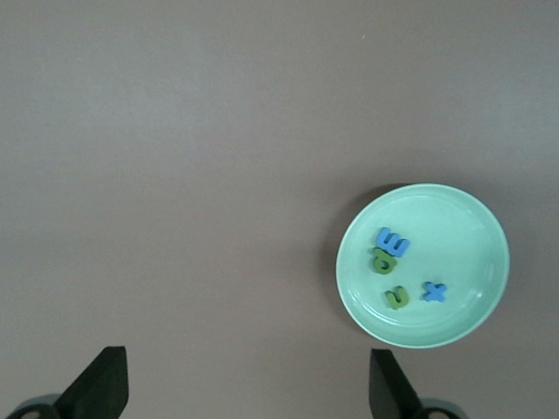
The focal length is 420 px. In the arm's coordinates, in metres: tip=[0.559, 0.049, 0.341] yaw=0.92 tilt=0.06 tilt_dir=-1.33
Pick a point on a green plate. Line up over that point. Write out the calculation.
Green plate: pixel (457, 249)
Going straight down, the gripper lands at: (277, 227)
Gap right in the image ≈ 0.218 m
Gap up in the image ≈ -0.027 m
Image right, in the arm's axes = (cos(yaw), sin(yaw)) = (cos(0.92), sin(0.92)) = (0.606, 0.796)
Image up, in the arm's axes = (-sin(yaw), cos(yaw)) = (-0.796, 0.606)
Move = gap right × image right + gap up × image up = 0.218 × (0.606, 0.796) + (-0.027) × (-0.796, 0.606) = (0.154, 0.157) m
Target = tip + move = (0.559, 0.049) + (0.154, 0.157) = (0.713, 0.206) m
Length of the move = √(0.154² + 0.157²) = 0.220 m
Already lined up (within 0.02 m)? 0.220 ≥ 0.02, so no
